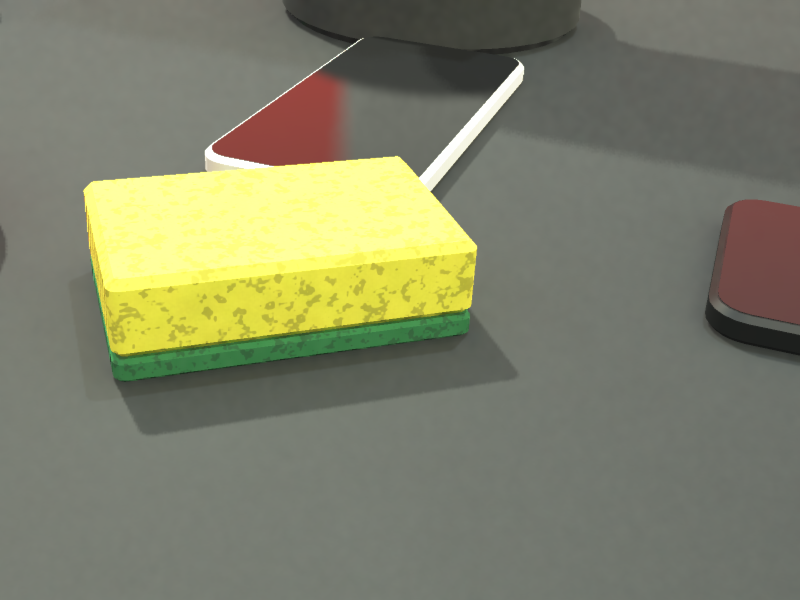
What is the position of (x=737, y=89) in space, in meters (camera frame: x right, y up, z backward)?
(0.138, 0.086, -0.442)

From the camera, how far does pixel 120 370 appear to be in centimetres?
23.7

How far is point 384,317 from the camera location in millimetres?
253

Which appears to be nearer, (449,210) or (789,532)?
(789,532)

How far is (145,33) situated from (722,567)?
1.162ft

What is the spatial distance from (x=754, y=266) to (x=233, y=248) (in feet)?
0.457

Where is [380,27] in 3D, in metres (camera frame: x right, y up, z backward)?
(-0.008, 0.115, -0.454)

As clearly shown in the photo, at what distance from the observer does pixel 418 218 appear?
261mm

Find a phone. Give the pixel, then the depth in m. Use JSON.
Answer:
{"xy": [377, 110], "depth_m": 0.374}

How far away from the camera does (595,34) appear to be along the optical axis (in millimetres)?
500

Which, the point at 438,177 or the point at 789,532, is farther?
the point at 438,177

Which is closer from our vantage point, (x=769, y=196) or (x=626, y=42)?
(x=769, y=196)

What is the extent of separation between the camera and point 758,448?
0.231 meters

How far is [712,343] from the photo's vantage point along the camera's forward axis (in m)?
0.267

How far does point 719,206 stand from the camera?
339 mm

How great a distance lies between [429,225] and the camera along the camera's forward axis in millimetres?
258

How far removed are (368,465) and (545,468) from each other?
36 millimetres

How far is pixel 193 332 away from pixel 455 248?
0.206ft
